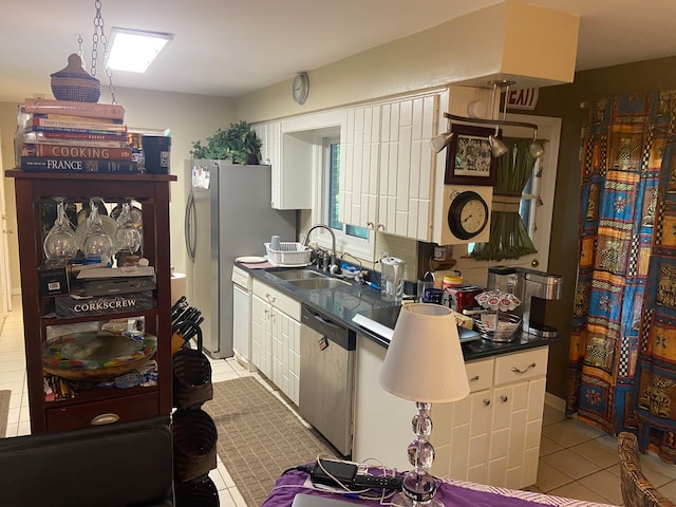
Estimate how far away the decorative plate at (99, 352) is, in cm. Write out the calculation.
Edge pixels: (42, 358), (156, 352)
Real span ≈ 38.6 cm
Span in the image = √((156 - 42)² + (358 - 352)²) = 114 px
Focal length ≈ 500 px
Distance from the camera = focal length · real span / span in the image = 500 · 38.6 / 114 = 169.3 cm
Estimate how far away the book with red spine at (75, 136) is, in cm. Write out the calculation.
Edge pixels: (24, 136), (127, 136)
Real span ≈ 30.5 cm
Span in the image = 127 - 24 = 103 px
Distance from the camera = focal length · real span / span in the image = 500 · 30.5 / 103 = 148.1 cm
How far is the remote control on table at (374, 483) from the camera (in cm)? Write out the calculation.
Edge pixels: (353, 481), (401, 483)
Real span ≈ 14.7 cm
Span in the image = √((401 - 353)² + (483 - 481)²) = 48 px
Distance from the camera = focal length · real span / span in the image = 500 · 14.7 / 48 = 153.1 cm
